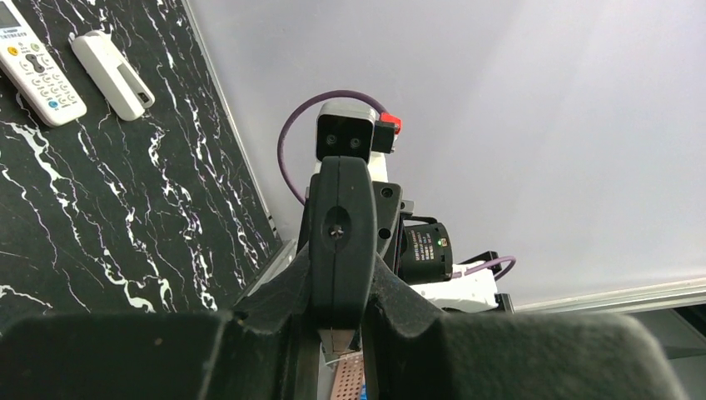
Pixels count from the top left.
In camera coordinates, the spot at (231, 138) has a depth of 28.5 inches.
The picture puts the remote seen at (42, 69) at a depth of 14.0 inches.
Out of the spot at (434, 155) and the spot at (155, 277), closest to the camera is the spot at (155, 277).
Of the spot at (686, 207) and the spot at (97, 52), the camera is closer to the spot at (97, 52).
